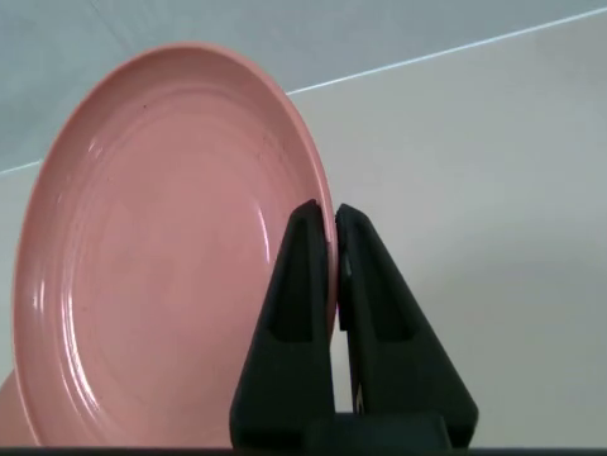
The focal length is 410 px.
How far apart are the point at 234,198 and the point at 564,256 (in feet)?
0.83

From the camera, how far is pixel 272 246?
0.470ft

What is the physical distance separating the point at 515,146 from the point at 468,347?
7.85 inches

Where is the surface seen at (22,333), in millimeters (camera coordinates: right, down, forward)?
(-123, 46, 178)

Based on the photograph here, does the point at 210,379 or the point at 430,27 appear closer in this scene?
the point at 210,379

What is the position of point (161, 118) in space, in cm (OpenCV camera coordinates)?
(-5.8, -4.5, 16.8)

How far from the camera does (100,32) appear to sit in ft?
1.96

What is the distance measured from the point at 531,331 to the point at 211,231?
225mm

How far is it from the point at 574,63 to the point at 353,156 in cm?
23.7

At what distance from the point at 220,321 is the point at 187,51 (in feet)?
0.33

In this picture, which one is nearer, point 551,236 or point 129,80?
point 129,80

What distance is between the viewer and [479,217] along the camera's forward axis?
343 mm

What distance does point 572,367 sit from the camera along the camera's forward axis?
0.809 feet

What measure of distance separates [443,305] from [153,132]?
234 millimetres

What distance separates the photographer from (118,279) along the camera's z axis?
17.7 centimetres

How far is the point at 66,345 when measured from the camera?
178 mm

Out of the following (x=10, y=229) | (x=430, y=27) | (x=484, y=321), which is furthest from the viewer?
(x=10, y=229)

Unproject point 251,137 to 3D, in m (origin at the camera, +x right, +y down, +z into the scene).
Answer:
(-0.019, -0.032, 0.147)

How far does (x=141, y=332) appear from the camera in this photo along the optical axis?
16.8 cm

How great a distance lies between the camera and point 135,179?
0.576 ft

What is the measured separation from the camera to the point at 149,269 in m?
0.17

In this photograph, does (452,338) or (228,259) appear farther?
(452,338)

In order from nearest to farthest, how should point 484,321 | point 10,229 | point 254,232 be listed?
point 254,232 → point 484,321 → point 10,229
